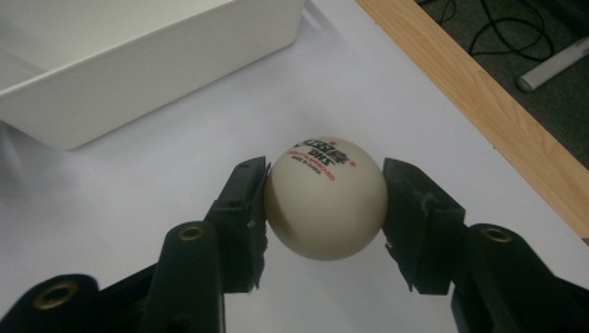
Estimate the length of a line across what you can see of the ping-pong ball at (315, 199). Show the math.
Actual size ≈ 3.7 cm
Opposite edges: (264, 199), (386, 199)
Size in the image = 386 − 264 = 122 px
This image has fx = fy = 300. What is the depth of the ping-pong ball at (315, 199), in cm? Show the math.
Depth = focal length × actual size / size in the image = 300 × 3.7 / 122 = 9.1 cm
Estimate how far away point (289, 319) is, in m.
0.24
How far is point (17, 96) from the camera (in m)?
0.19
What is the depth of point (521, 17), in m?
1.34
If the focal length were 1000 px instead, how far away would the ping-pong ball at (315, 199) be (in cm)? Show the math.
Depth = focal length × actual size / size in the image = 1000 × 3.7 / 122 = 30.3 cm
